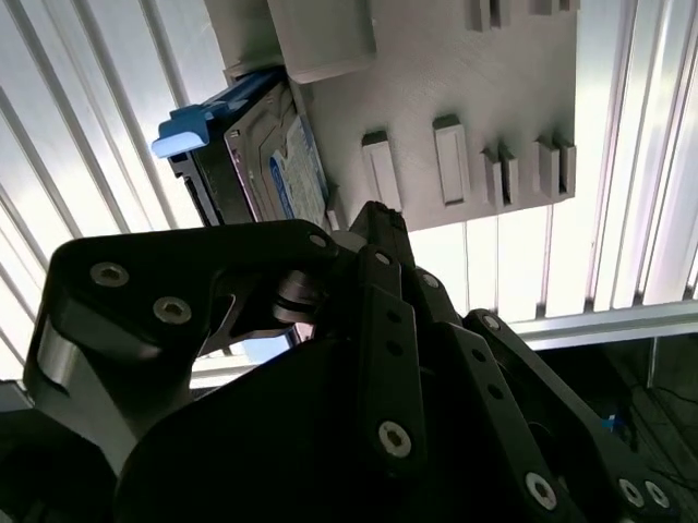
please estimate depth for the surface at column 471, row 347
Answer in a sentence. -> The surface at column 471, row 347 sits about 3.8 in away.
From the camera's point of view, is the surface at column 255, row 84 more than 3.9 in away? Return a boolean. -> true
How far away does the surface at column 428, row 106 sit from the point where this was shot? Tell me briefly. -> About 10.7 in from the camera.
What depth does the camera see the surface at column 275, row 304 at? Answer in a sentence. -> The surface at column 275, row 304 sits about 4.3 in away.
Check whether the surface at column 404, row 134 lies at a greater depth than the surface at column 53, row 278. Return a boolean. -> true
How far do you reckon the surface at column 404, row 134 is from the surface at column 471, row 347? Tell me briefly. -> Close to 8.3 in.
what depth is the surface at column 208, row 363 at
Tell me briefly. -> About 15.9 in from the camera.
